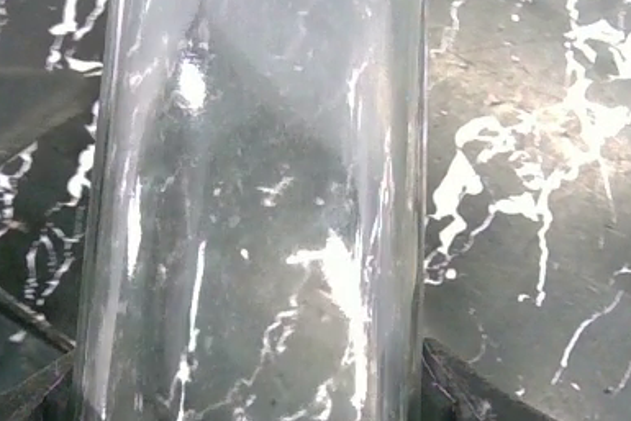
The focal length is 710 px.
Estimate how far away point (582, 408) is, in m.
0.338
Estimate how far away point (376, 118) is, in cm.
12.0
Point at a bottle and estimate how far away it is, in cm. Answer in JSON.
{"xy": [245, 374], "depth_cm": 10.8}
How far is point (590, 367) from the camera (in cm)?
33.5
